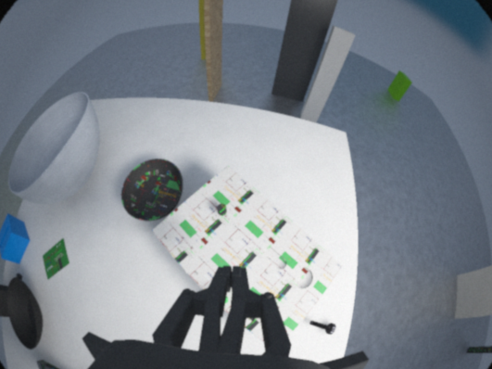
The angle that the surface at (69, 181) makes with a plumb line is 18 degrees.
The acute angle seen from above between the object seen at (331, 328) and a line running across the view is 28 degrees.
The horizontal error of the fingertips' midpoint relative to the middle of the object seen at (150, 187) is 17 cm.
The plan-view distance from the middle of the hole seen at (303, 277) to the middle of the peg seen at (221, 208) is 12 cm.
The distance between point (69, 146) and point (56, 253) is 21 cm.
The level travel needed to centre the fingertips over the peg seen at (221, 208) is 7 cm.
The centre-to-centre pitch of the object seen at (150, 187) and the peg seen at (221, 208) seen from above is 12 cm.
